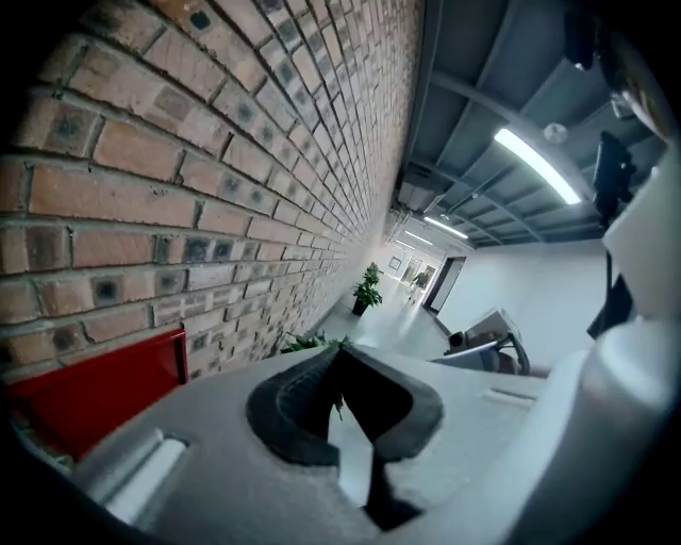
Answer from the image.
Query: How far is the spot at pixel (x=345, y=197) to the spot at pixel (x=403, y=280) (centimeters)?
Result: 426.1 cm
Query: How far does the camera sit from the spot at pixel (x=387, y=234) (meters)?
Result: 4.471 m
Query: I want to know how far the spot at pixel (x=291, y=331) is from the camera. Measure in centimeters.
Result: 100.2 cm
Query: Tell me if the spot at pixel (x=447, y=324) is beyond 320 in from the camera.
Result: no
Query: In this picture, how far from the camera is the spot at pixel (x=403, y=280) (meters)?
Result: 4.568 m
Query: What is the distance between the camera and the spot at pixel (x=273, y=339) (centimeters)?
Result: 76.7 cm
